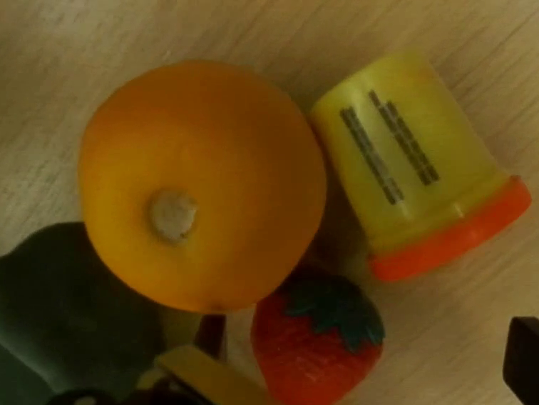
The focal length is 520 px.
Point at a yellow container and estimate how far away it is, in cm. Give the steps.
Location: (434, 197)
Edge pixels: (357, 73), (463, 253)
Size in pixels = √((463 − 357)² + (253 − 73)²) = 209 px
Actual size ≈ 5.4 cm
Distance from the camera = focal length × actual size / size in pixels = 520 × 5.4 / 209 = 13.4 cm
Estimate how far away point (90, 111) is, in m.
0.192
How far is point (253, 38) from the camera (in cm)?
17.5
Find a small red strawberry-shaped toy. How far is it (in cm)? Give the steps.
Location: (316, 322)
Edge pixels: (264, 378), (366, 298)
Size in pixels = √((366 − 264)² + (378 − 298)²) = 130 px
Actual size ≈ 4.3 cm
Distance from the camera = focal length × actual size / size in pixels = 520 × 4.3 / 130 = 17.2 cm
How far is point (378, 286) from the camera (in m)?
0.199
